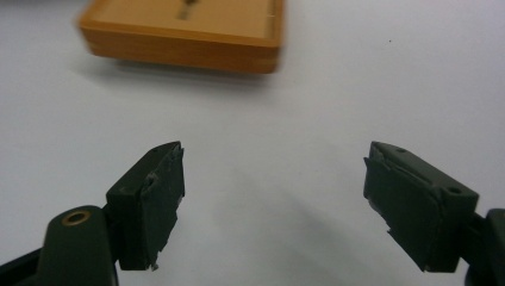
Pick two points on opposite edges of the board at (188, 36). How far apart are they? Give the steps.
Real size ≈ 12.0 cm
Endpoints: (82, 36), (281, 36)
Apparent size = 281 − 82 = 199 px
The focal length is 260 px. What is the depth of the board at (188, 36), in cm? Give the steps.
Distance from the camera = focal length × real size / apparent size = 260 × 12.0 / 199 = 15.7 cm
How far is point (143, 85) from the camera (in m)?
0.170
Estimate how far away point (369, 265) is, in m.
0.117
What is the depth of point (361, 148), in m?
0.153
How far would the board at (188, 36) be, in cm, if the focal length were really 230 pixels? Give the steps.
Distance from the camera = focal length × real size / apparent size = 230 × 12.0 / 199 = 13.9 cm
